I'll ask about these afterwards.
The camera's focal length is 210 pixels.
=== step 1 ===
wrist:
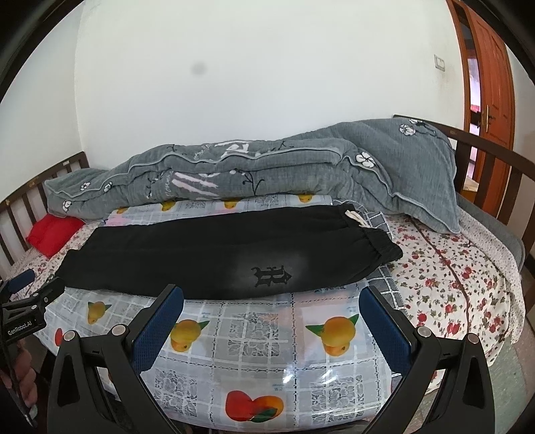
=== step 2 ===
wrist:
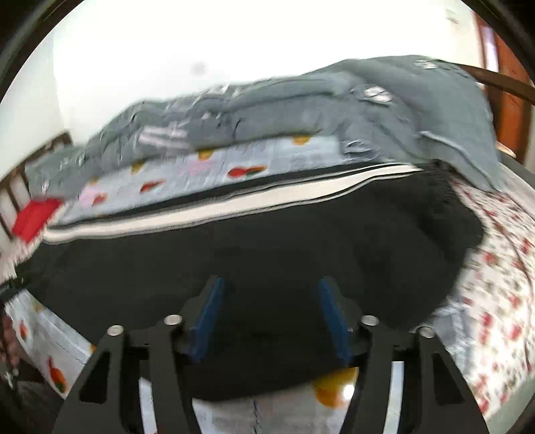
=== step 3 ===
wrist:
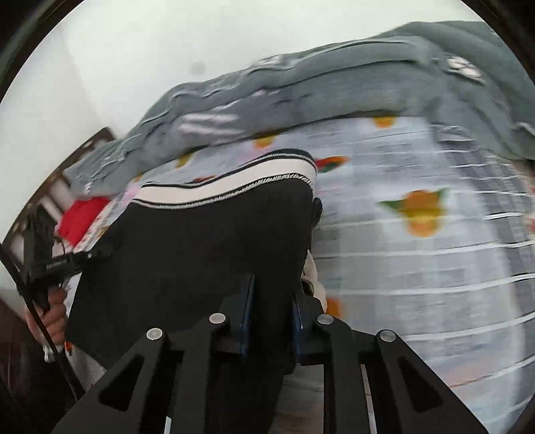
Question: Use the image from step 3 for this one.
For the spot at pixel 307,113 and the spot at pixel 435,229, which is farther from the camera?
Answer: The spot at pixel 307,113

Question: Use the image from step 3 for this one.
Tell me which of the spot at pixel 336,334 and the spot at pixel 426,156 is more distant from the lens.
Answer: The spot at pixel 426,156

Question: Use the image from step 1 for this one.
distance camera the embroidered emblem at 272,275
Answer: 36.3 cm

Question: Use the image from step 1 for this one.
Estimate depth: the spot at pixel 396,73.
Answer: 63.3 cm

